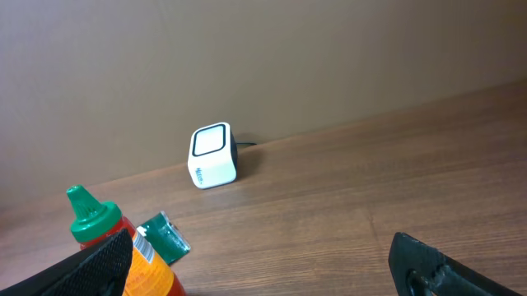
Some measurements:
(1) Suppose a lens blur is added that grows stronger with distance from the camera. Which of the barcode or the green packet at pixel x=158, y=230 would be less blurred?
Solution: the barcode
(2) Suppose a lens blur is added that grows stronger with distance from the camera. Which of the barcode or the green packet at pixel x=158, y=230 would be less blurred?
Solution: the barcode
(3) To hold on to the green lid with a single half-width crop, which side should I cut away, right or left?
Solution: right
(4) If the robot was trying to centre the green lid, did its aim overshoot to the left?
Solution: no
